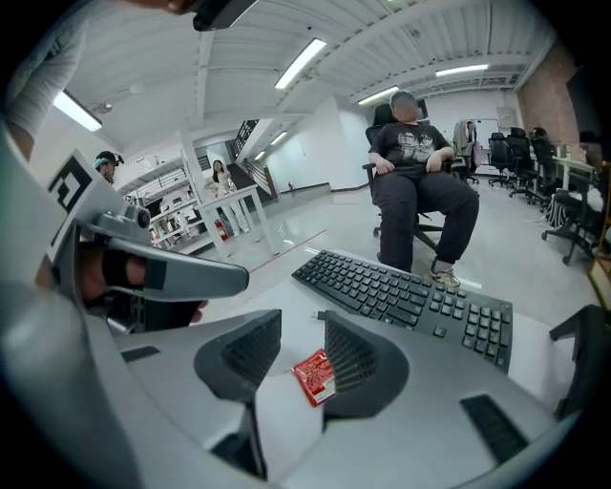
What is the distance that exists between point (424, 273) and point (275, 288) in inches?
35.28

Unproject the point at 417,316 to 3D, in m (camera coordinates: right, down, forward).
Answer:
(0.168, 0.110, 0.168)

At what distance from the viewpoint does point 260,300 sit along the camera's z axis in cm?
33.4

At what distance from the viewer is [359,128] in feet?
11.78

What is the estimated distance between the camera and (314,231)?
1886mm

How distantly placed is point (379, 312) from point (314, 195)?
181.50 inches

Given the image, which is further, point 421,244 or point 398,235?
point 421,244

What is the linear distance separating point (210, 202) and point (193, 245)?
2071 millimetres

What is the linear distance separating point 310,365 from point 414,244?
4.167 ft

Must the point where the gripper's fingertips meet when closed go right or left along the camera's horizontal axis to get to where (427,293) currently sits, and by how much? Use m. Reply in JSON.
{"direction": "right", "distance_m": 0.208}

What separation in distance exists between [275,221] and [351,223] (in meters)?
1.78

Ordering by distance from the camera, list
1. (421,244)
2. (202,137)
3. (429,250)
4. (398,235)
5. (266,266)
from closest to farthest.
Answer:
(398,235) → (429,250) → (421,244) → (266,266) → (202,137)

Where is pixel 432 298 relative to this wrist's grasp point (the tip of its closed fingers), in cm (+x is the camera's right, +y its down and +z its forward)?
(21.2, 3.6, 7.0)

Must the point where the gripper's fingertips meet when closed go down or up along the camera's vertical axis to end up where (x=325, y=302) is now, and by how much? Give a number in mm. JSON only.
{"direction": "down", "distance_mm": 68}

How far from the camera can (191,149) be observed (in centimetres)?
223.0

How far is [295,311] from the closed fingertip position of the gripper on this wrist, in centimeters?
19.5

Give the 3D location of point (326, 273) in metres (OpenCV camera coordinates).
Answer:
(0.052, 0.072, 0.327)

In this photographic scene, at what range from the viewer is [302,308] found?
28.3 centimetres

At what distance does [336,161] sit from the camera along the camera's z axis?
156.77 inches

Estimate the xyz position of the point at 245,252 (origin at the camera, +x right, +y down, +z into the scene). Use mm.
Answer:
(-806, 138, 1907)

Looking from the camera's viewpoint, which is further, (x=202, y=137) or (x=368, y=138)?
(x=202, y=137)

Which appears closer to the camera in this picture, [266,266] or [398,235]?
[398,235]

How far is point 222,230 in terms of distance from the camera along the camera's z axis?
9.491ft

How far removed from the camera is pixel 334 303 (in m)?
0.26

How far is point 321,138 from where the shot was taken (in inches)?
154.00

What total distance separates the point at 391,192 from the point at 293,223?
2.02m

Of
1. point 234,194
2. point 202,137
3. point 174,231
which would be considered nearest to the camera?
point 234,194
